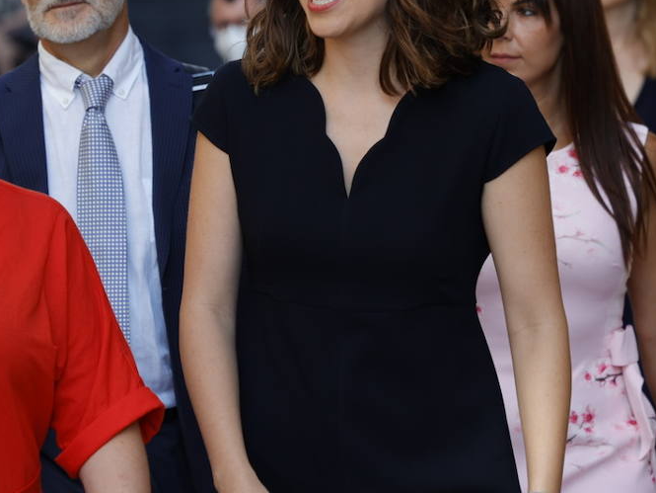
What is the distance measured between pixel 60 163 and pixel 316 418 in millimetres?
2641

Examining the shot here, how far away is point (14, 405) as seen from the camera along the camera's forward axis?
737 centimetres

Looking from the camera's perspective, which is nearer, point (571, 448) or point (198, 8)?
point (571, 448)

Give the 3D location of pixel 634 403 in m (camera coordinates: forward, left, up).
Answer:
(9.54, -0.67, -0.34)

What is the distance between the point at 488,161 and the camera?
24.6 feet

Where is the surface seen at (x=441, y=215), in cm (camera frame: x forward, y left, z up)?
(745, -19, 5)

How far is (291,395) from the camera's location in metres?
7.51

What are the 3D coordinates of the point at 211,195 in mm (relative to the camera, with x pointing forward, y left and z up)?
(7753, 206, 91)

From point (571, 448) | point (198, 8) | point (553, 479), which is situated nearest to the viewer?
point (553, 479)

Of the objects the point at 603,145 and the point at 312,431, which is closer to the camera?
the point at 312,431

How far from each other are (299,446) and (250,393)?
18 cm

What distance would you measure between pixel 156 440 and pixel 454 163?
231cm

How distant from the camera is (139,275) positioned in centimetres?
980

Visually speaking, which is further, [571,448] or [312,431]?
[571,448]

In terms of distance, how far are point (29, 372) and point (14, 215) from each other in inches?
13.1

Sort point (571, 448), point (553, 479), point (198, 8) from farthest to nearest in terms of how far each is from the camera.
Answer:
1. point (198, 8)
2. point (571, 448)
3. point (553, 479)

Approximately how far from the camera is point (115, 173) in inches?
393

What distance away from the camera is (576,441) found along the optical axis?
9411mm

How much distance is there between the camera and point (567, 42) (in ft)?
32.3

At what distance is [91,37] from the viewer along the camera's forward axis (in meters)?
10.3

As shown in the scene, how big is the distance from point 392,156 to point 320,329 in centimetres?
33

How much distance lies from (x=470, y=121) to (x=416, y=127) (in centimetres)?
9

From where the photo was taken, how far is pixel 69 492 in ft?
30.7
